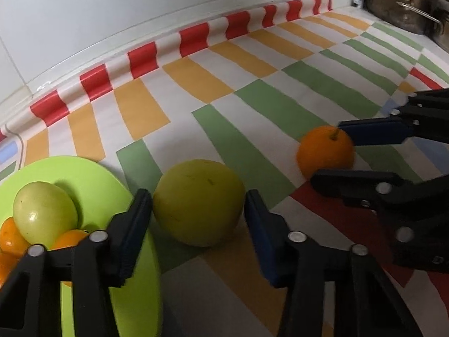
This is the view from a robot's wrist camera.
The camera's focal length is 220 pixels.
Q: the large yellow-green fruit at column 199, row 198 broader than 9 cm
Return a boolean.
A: False
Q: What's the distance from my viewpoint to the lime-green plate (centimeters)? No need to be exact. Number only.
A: 14
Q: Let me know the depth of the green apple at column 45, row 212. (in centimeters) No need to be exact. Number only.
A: 11
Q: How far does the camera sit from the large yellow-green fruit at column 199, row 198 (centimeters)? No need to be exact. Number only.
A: 10
